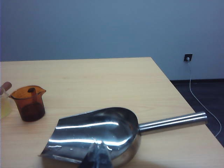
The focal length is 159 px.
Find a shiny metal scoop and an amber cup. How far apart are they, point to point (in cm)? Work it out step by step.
Shiny metal scoop: at (101, 134), depth ≈ 28.9 cm
Amber cup: at (28, 103), depth ≈ 32.6 cm
Offset across the image ≈ 16.1 cm
Depth offset = 32.6 - 28.9 = 3.7 cm
Straight-line distance = sqrt(offset across the image^2 + depth offset^2) = sqrt(16.1^2 + 3.7^2) = 16.5 cm
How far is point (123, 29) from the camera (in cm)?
170.0
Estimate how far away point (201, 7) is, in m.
1.691
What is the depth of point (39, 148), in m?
0.284
